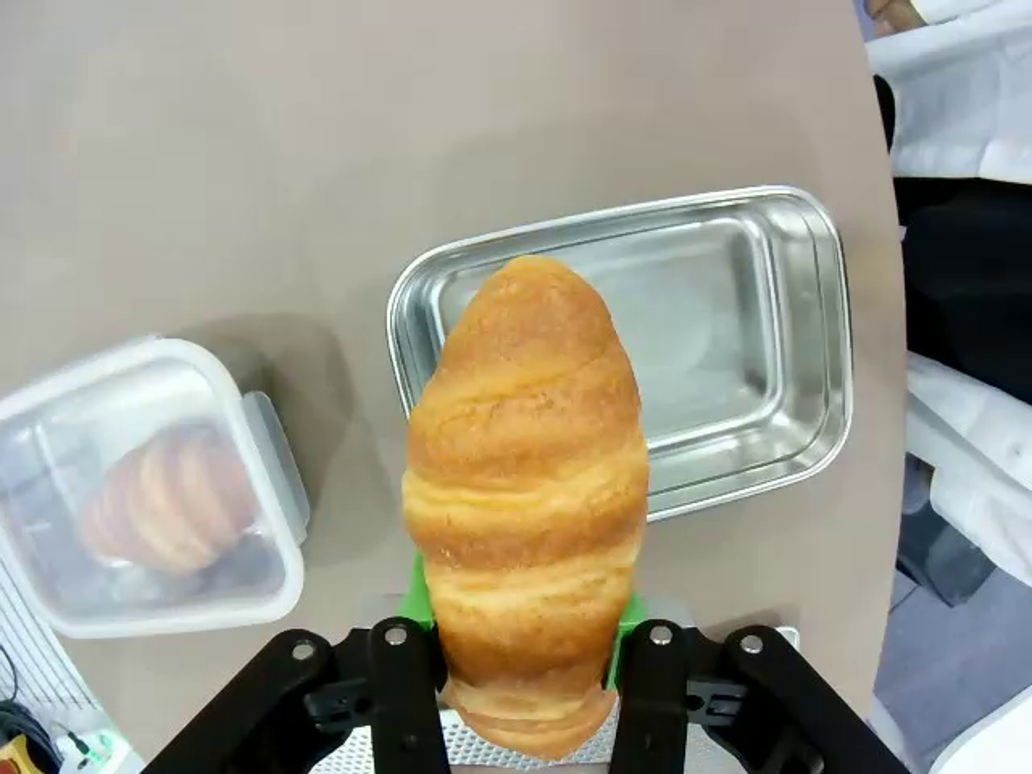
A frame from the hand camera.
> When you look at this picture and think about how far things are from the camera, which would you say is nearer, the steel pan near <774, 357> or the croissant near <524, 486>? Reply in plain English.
The croissant sits closer.
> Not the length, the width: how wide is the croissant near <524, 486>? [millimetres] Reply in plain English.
Somewhere near 47 mm.
